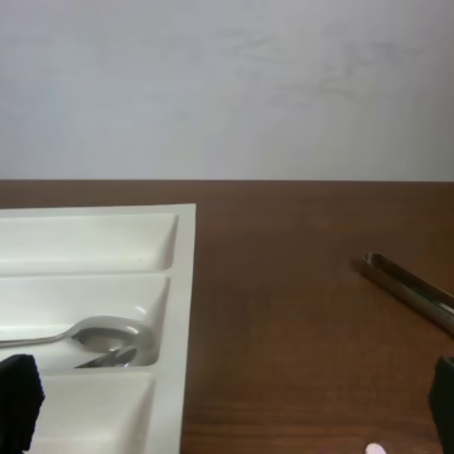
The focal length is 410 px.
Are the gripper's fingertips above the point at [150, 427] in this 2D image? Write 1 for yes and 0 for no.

1

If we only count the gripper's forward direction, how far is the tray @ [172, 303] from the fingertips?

approx. 0.178 meters

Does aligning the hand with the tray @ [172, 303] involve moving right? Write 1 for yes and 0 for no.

0

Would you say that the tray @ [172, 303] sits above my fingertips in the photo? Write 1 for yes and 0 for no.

1

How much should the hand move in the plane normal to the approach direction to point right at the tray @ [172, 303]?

left: 0.044 meters, down: 0.106 meters

